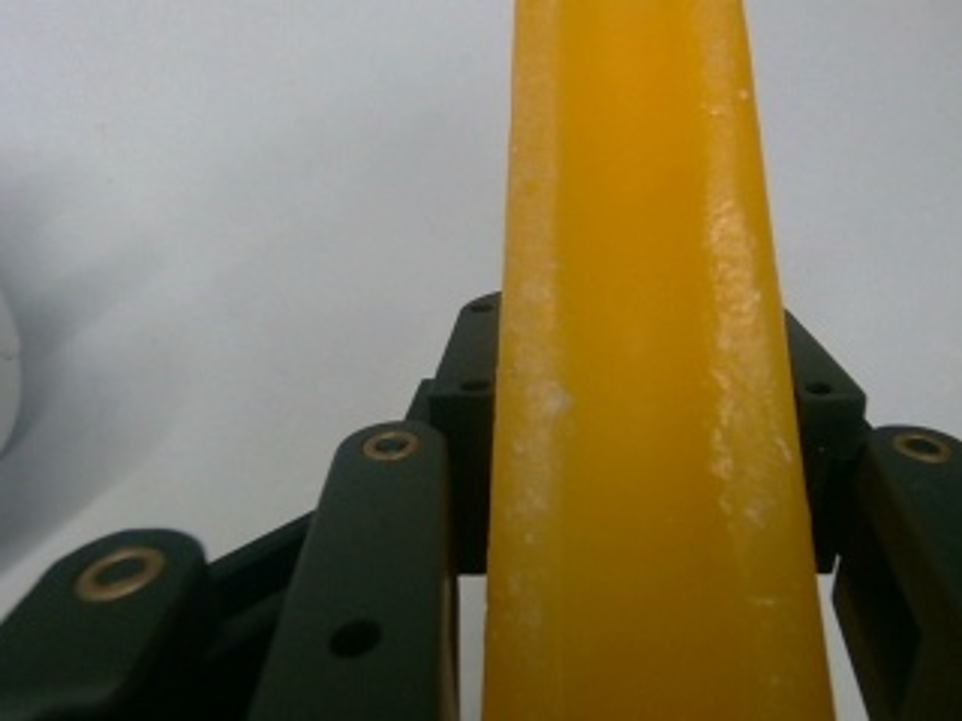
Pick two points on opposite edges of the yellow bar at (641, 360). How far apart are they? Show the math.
Physical size ≈ 3.4 cm
Endpoints: (500, 360), (786, 360)
Size in pixels = 786 - 500 = 286 px
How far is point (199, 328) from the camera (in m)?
0.202
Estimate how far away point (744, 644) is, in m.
0.065
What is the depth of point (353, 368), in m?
0.202
